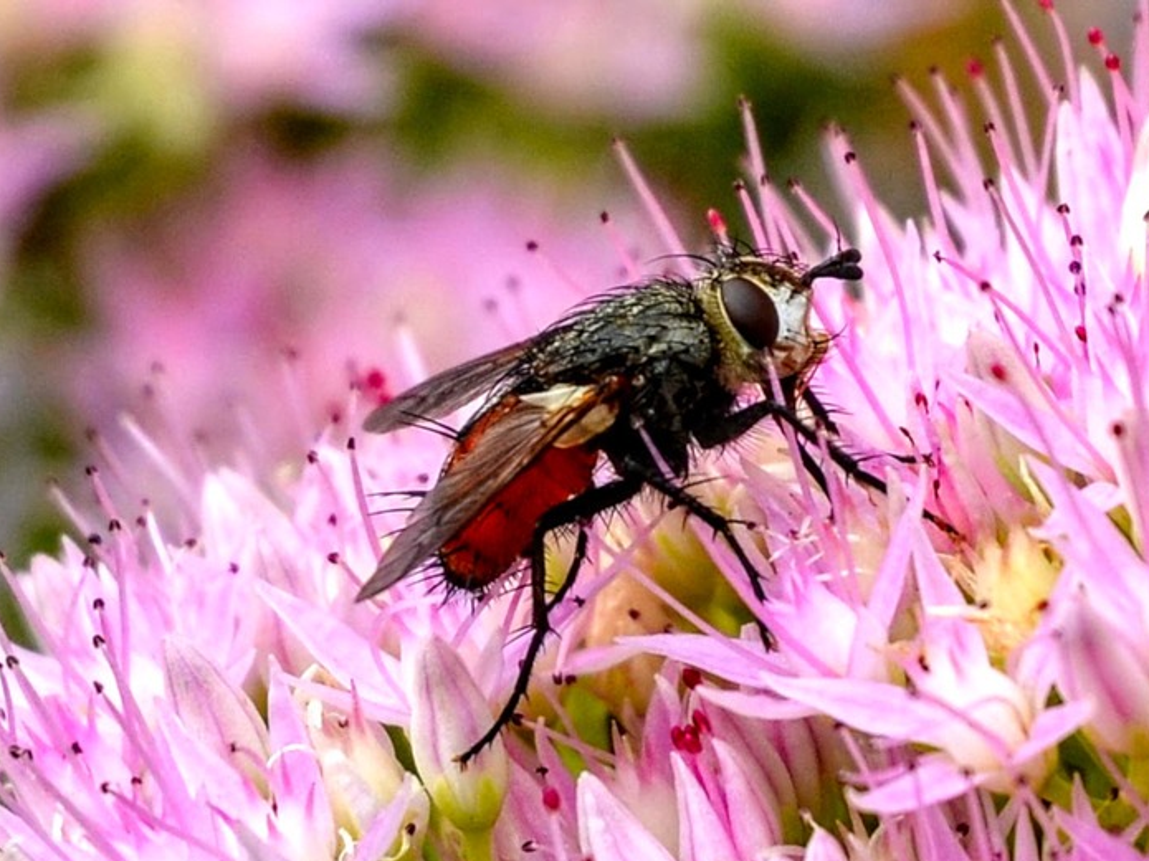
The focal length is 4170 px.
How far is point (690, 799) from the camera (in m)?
0.075
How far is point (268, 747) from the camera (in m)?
0.078
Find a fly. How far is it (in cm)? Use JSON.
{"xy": [617, 413], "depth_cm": 8.2}
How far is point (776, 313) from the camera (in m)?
0.083
